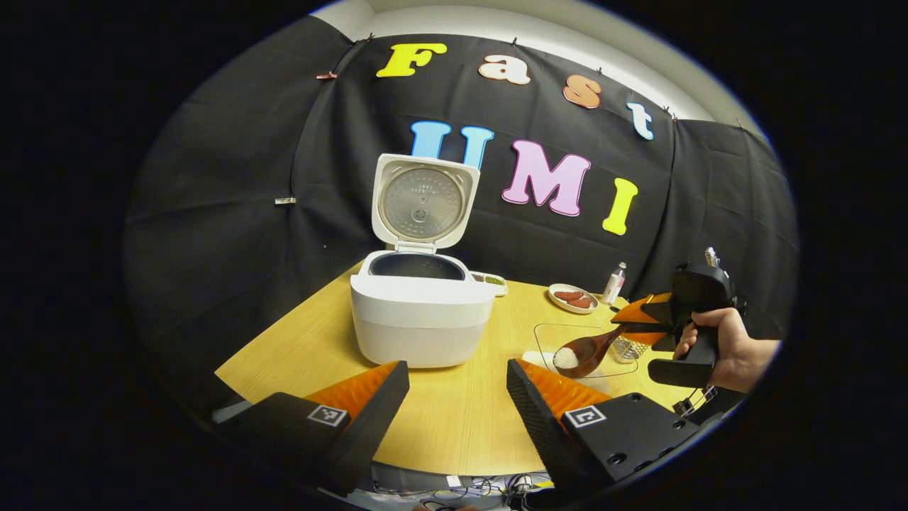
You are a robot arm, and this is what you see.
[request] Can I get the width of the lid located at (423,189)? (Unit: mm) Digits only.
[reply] 233
